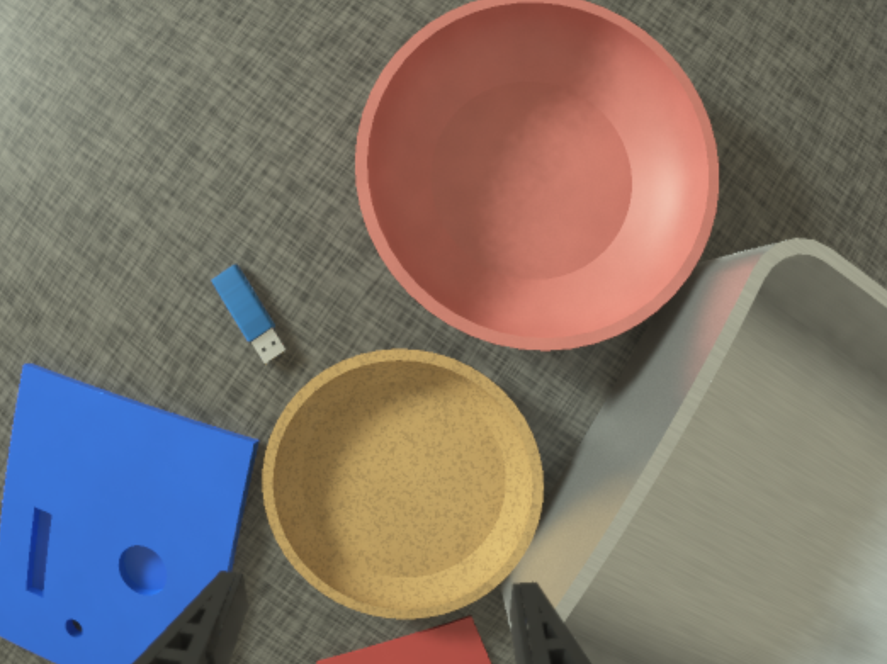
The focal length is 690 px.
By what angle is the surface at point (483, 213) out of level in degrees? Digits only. 0
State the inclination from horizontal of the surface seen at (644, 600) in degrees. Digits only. 0
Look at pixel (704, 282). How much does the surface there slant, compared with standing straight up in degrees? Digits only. 0
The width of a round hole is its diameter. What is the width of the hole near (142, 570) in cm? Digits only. 2.6
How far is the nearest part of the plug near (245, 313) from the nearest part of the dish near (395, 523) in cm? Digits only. 2.1
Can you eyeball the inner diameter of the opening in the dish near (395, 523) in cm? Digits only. 11.2
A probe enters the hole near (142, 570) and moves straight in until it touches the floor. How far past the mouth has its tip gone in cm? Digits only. 0.7
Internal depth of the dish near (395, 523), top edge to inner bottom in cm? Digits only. 1.5
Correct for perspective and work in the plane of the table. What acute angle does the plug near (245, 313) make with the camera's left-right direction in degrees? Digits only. 57
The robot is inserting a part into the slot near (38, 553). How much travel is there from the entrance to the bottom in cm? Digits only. 0.6
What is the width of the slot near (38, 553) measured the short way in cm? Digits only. 1.1
